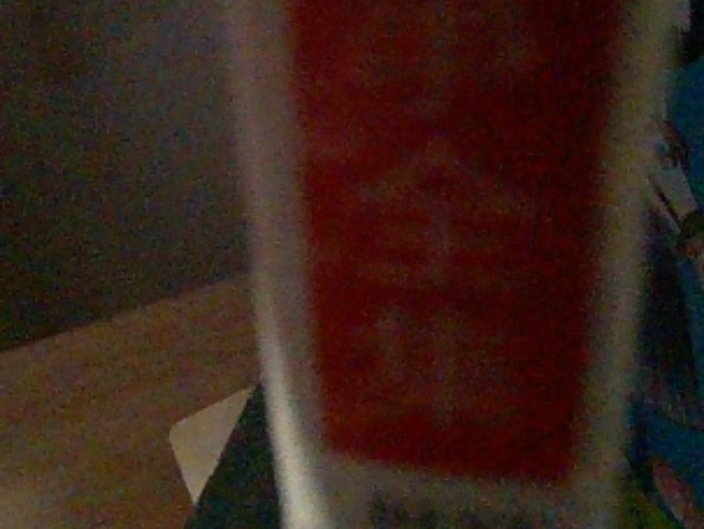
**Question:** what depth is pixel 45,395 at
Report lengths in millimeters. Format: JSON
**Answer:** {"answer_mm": 301}

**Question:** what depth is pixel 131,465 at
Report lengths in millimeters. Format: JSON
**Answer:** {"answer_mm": 263}

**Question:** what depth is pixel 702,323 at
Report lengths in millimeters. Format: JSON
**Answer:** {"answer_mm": 137}

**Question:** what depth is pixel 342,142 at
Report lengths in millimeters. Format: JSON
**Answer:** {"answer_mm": 51}

